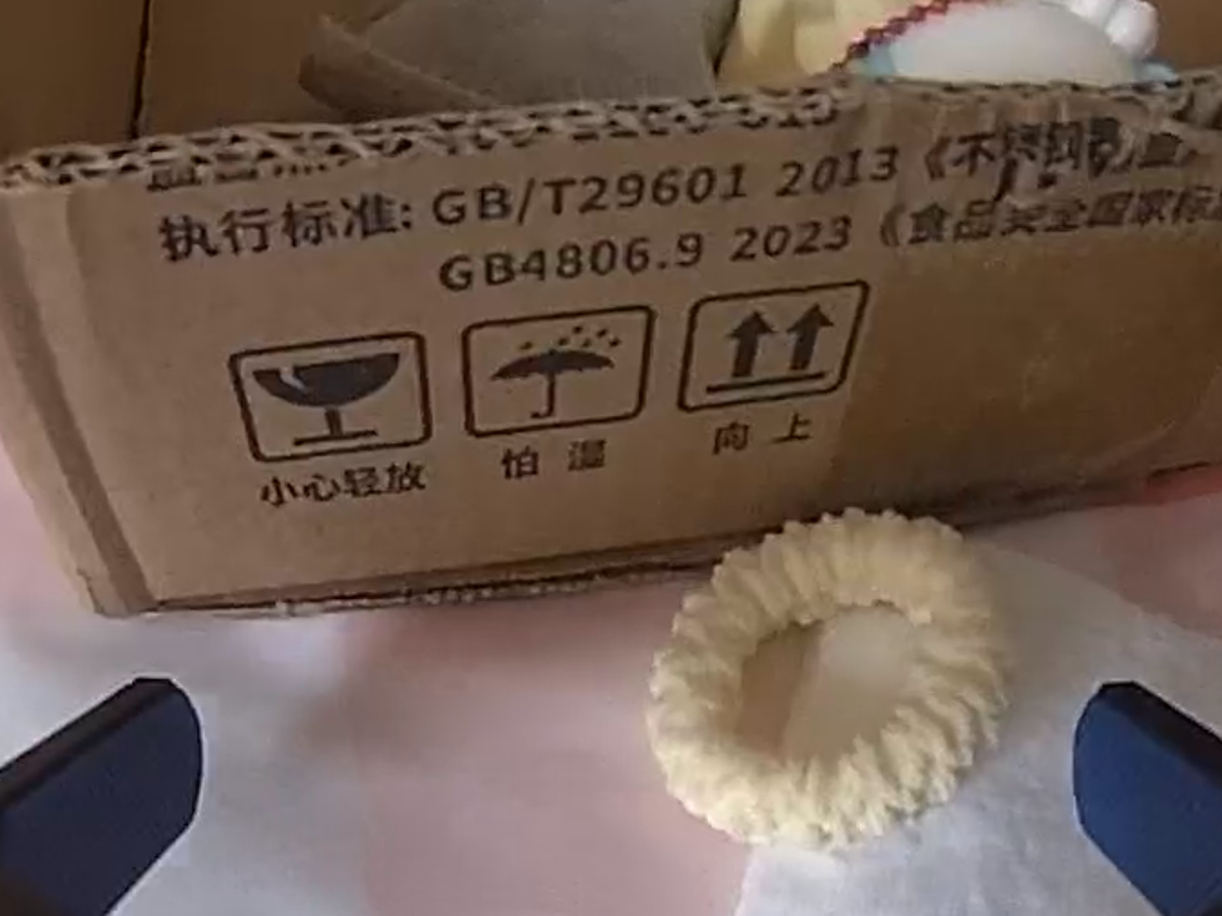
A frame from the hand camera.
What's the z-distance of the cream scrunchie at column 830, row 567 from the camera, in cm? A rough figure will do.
16 cm
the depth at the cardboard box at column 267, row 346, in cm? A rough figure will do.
13 cm
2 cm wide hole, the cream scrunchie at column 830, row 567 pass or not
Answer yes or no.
No
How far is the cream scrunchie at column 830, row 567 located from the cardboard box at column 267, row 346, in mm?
71 mm
